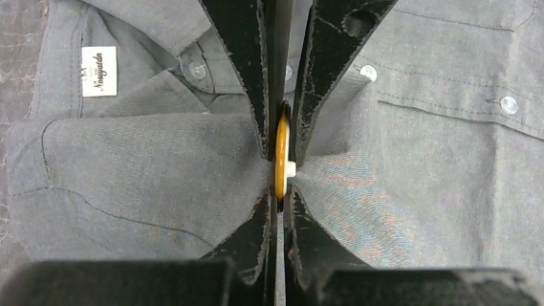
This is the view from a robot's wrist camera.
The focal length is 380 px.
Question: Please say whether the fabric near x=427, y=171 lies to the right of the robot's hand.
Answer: Yes

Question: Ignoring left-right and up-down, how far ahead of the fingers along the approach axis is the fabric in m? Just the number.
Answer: 0.052

